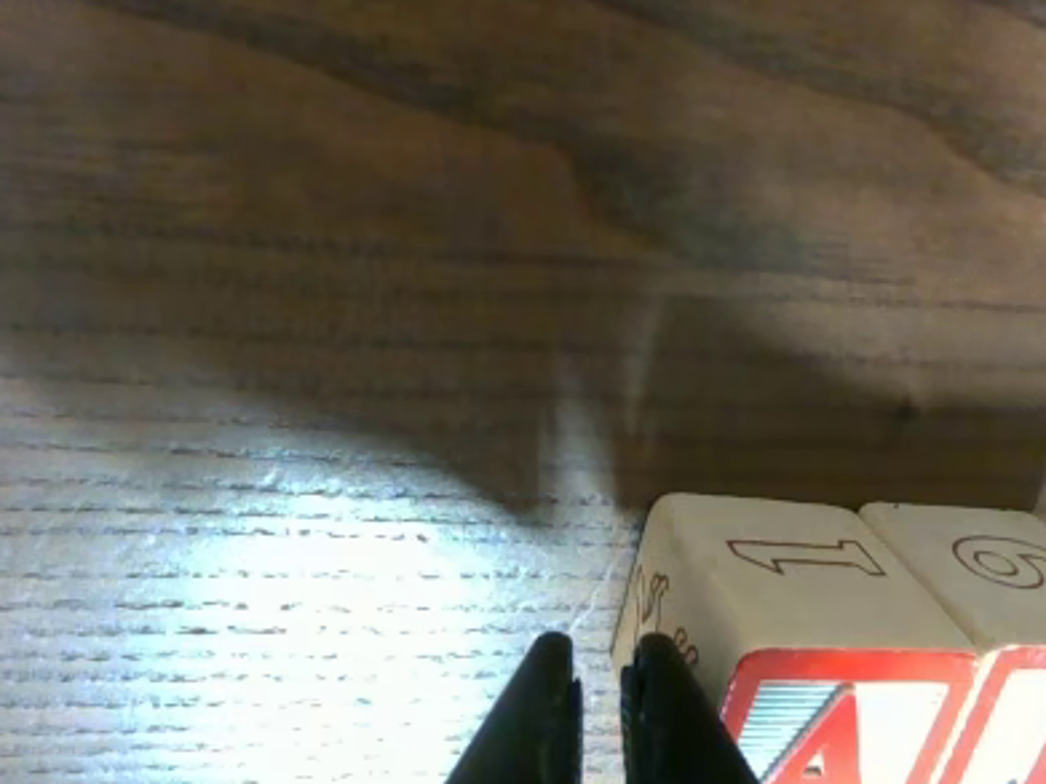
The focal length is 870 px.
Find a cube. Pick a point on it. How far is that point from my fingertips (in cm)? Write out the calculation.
Where the fingertips would meet: pixel (585, 683), depth ≈ 9.5 cm
Cube: pixel (822, 646), depth ≈ 8.7 cm
Ahead = object depth - fingertip depth = 8.7 - 9.5 = -0.8 cm
Right of the fingertips ≈ 2.4 cm
Down from the fingertips ≈ -0.7 cm
Total distance = √(ahead² + right² + down²) = √((-0.8)² + 2.4² + (-0.7)²) = 2.6 cm
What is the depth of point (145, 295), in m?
0.09
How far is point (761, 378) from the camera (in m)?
0.11
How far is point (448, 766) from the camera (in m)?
0.12
